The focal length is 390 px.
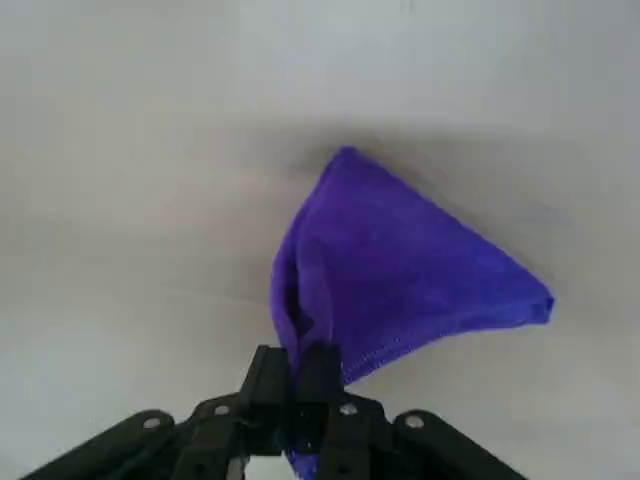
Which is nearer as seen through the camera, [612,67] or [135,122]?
[612,67]

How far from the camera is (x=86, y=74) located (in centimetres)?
26.4

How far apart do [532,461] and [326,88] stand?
0.380 m

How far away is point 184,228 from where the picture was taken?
0.997ft

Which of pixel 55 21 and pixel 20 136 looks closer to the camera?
pixel 55 21

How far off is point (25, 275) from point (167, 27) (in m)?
0.255

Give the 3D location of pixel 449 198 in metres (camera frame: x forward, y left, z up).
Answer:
(0.268, -0.088, 0.032)

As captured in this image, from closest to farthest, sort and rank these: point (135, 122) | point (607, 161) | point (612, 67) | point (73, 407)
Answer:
point (612, 67) → point (607, 161) → point (135, 122) → point (73, 407)

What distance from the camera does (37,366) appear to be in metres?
0.389

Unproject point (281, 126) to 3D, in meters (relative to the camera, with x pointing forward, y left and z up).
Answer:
(0.262, 0.028, 0.080)

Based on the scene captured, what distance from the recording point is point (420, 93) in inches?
9.57

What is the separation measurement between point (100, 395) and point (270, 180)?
11.81 inches

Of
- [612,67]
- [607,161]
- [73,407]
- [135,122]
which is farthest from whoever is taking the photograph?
[73,407]

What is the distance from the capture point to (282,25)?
0.777 ft

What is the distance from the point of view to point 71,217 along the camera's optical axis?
312 mm

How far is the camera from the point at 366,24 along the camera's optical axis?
231 millimetres

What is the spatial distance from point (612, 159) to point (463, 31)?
0.126 metres

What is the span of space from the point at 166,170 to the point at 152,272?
0.302ft

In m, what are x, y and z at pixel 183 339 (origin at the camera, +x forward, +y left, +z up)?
(0.351, 0.127, -0.087)

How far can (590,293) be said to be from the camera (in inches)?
11.18

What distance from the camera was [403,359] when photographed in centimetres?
33.1

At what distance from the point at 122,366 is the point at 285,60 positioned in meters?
0.318

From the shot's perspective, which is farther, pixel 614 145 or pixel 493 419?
pixel 493 419
